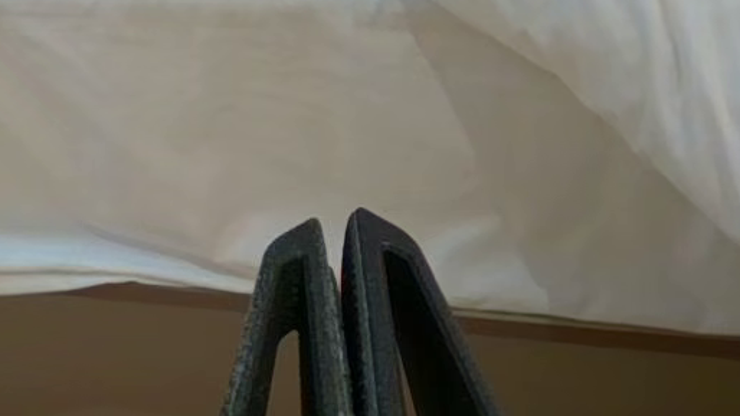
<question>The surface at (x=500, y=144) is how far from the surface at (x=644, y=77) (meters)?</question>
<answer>0.150 meters</answer>
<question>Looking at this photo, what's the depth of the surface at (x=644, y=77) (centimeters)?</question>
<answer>50.4 centimeters</answer>
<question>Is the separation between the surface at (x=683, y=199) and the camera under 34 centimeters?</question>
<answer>no</answer>
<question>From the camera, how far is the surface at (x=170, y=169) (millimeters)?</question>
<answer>668 millimeters</answer>
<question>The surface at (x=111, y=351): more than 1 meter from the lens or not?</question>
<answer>no</answer>
